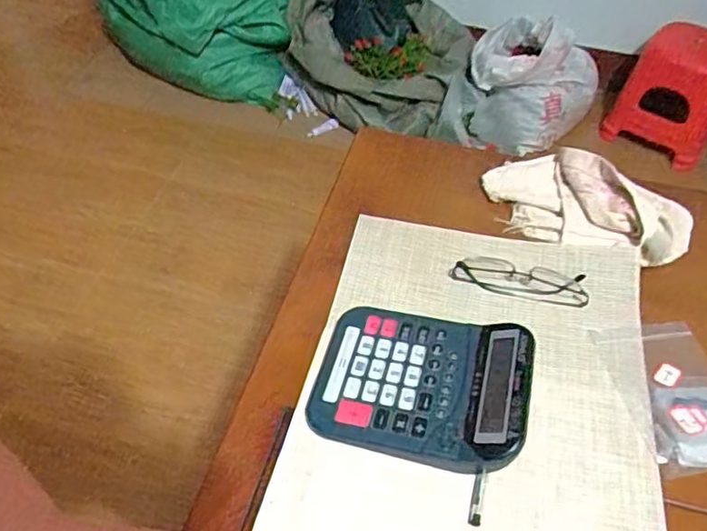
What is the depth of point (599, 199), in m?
0.669
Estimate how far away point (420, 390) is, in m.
0.515
